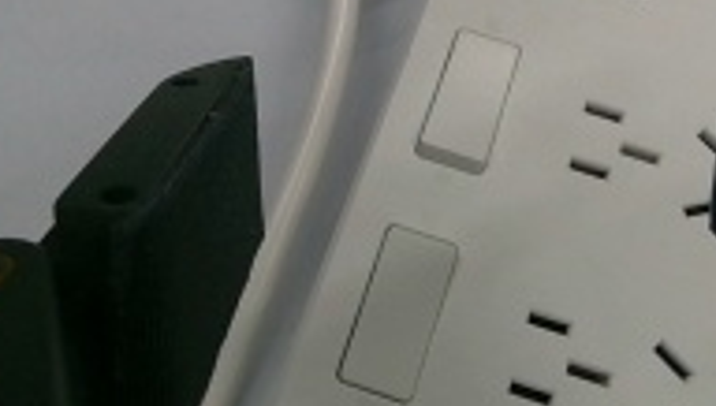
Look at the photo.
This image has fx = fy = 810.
<question>Which is farther from the spot the photo was taken from, the surface at (389,165) or the surface at (330,184)? Answer in a sentence.</question>
<answer>The more distant is the surface at (330,184).</answer>
<question>How far off is the surface at (117,87) from whoever took this picture? A rough figure will do. Answer in a sentence.</question>
<answer>I'd estimate 7in.</answer>
<question>Say the depth of the surface at (676,351). A rough figure will do. Answer in a sentence.</question>
<answer>It's about 6in away.</answer>
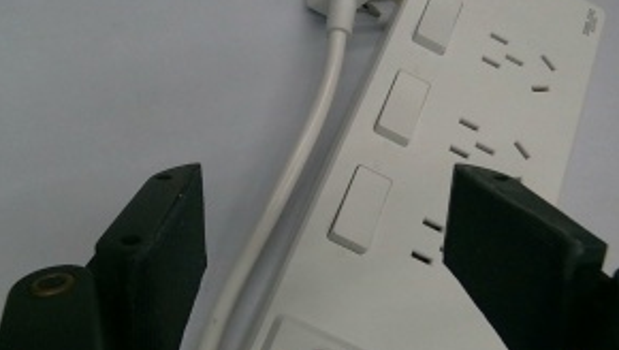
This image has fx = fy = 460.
<question>Which is farther from the spot the photo was taken from, the surface at (257,48) or the surface at (284,344)? Answer in a sentence.</question>
<answer>The more distant is the surface at (257,48).</answer>
<question>How far off is the surface at (250,284) from whoever took this picture? A rough figure will do. Answer in a sentence.</question>
<answer>I'd estimate 7in.</answer>
<question>Say the depth of the white power strip seen at (470,139). A rough figure will do. Answer in a sentence.</question>
<answer>It's about 7in away.</answer>
